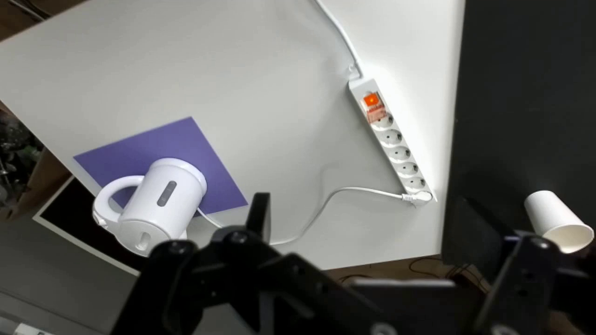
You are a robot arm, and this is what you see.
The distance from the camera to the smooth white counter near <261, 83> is 63 cm.
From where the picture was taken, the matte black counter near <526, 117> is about 63 cm away.
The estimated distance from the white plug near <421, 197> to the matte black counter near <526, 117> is 24 cm.
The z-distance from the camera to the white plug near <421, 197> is 71 cm.
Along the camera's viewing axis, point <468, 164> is 70 cm out.
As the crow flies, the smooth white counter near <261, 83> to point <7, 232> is 132 cm.
